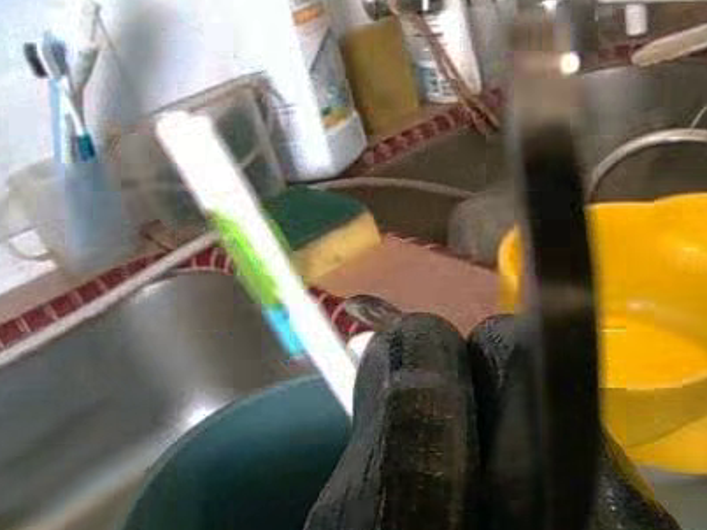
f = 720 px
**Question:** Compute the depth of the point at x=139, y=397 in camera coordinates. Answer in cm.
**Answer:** 55.5 cm

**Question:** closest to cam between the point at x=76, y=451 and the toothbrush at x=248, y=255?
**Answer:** The toothbrush at x=248, y=255

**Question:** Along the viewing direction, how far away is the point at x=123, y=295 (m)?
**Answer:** 0.516 m

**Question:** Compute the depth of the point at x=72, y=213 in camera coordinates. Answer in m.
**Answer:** 0.527 m

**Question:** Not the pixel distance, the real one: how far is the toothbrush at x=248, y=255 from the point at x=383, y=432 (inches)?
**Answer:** 4.1 in

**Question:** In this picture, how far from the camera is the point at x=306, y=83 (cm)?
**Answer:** 56.7 cm

